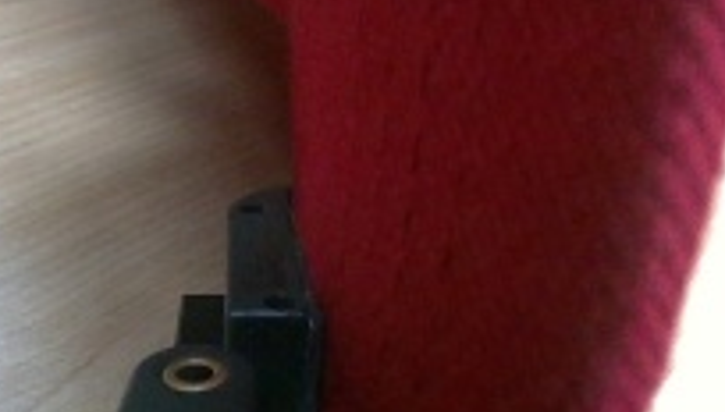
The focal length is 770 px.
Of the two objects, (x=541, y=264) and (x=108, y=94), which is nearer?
(x=541, y=264)

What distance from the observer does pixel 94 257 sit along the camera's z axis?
154 mm

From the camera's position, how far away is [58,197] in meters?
0.158

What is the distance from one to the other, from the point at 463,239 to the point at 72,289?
0.109 meters

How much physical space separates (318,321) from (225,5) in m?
0.145

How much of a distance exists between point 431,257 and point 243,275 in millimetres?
29

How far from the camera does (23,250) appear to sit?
0.148 metres

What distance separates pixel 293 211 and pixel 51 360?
0.226 ft

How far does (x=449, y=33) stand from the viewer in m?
0.061

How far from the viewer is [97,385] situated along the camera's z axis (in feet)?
0.463

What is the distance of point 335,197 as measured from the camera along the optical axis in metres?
0.079

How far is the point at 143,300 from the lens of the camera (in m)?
0.154

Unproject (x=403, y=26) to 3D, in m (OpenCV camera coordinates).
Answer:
(0.003, -0.015, 0.065)

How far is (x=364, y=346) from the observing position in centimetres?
7.7

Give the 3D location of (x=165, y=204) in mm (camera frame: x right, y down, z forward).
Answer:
(-44, 0, 167)

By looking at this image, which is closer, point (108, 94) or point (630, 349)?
point (630, 349)

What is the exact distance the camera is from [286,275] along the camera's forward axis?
89 mm

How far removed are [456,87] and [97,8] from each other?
0.153m

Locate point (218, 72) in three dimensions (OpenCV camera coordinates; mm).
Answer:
(-37, -34, 193)
